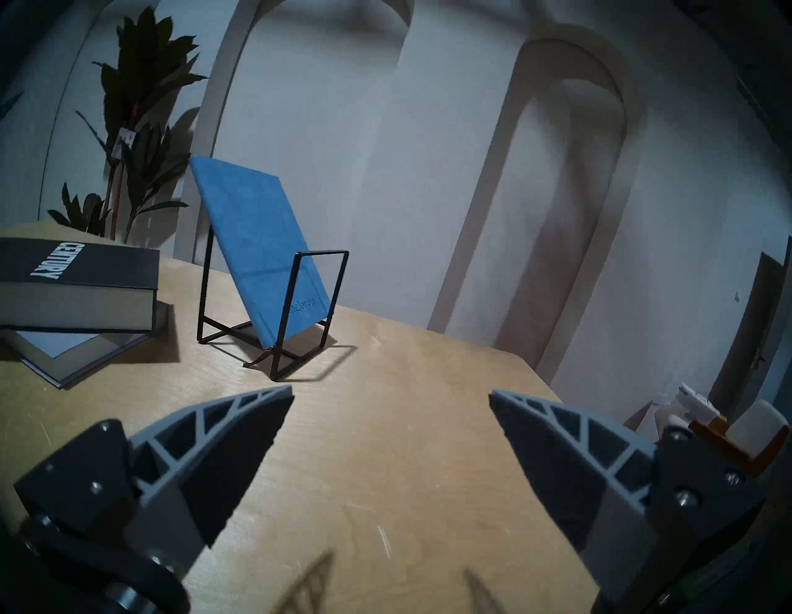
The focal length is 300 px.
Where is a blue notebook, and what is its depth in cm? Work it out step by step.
Location: (261, 240)
Endpoints: (227, 162), (300, 332)
Size in pixels = √((300 - 227)² + (332 - 162)²) = 185 px
Actual size ≈ 21.5 cm
Distance = focal length × actual size / size in pixels = 300 × 21.5 / 185 = 34.9 cm
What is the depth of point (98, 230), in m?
1.063
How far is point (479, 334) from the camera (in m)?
1.729
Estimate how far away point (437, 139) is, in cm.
126.6
